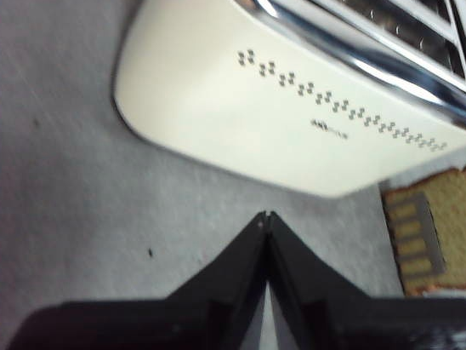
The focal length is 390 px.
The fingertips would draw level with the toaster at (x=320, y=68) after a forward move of 0.090 metres.
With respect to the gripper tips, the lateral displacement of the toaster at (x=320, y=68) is 0.028 metres to the right.
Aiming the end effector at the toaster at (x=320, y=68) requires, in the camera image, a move up.
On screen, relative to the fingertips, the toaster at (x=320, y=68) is higher.
